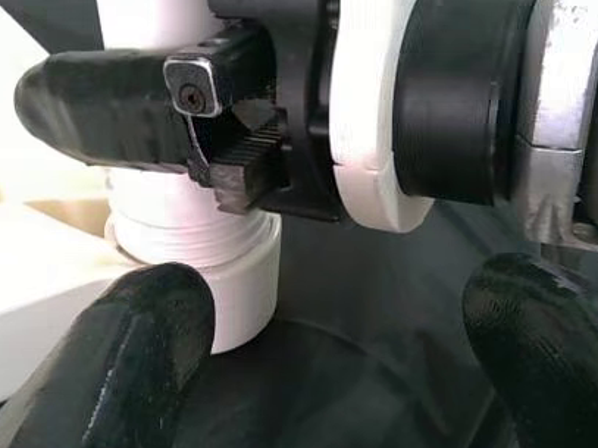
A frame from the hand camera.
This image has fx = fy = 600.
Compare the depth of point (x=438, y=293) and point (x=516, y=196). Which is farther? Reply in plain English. My answer is point (x=438, y=293).
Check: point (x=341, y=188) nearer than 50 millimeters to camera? No
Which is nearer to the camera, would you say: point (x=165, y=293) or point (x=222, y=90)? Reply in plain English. Looks like point (x=165, y=293).
